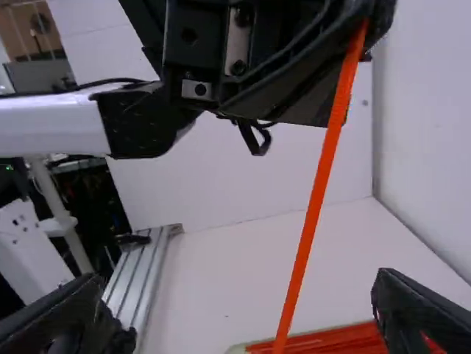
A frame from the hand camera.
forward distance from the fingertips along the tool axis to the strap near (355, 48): 22 mm
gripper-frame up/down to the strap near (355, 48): Up by 71 mm
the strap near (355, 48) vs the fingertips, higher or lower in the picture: Higher
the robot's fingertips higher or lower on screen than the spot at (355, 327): Higher
